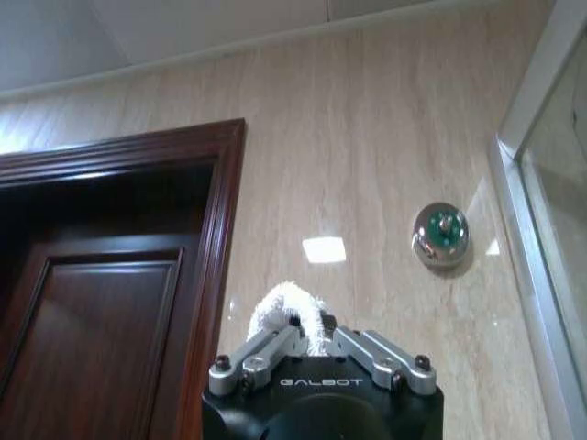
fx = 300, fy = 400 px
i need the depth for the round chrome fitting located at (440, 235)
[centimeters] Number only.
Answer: 48.5
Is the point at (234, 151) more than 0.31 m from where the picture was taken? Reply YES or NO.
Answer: YES
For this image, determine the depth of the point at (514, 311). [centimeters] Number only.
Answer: 46.0
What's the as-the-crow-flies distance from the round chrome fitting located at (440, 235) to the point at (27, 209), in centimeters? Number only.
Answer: 110.8
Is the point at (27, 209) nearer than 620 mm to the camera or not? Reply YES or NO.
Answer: NO
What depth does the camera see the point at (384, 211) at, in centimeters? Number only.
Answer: 56.0
